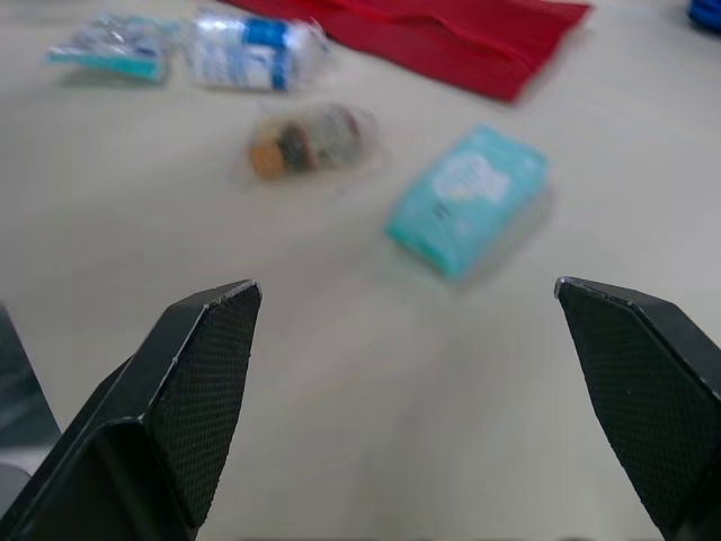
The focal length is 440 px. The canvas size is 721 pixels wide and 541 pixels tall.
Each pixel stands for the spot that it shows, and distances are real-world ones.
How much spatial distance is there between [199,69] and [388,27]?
0.151 m

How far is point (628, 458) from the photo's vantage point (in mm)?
75

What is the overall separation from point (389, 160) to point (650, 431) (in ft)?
0.690

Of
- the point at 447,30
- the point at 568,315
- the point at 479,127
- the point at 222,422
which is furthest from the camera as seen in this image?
the point at 447,30

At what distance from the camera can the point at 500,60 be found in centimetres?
32.0

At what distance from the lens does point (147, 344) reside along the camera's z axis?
0.216ft

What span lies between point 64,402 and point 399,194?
0.175m

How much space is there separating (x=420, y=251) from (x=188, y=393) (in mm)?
153

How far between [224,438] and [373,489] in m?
0.055

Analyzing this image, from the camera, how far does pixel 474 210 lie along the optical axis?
208mm

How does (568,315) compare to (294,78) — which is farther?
(294,78)

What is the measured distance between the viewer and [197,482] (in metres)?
0.066

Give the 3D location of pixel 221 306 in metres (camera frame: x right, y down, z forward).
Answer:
(-0.026, 0.006, 0.078)

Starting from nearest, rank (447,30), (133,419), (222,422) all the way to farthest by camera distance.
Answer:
(133,419), (222,422), (447,30)

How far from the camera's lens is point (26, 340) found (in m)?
0.168

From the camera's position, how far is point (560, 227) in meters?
0.219

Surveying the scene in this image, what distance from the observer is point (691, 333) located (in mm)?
67

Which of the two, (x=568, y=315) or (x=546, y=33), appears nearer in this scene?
(x=568, y=315)

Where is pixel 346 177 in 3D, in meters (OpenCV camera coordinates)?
(-0.010, -0.052, 0.246)

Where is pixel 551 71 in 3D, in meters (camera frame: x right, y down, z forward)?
(0.139, -0.148, 0.324)

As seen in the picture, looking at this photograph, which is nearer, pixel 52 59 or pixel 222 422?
pixel 222 422

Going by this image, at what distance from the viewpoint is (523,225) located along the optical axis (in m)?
0.220
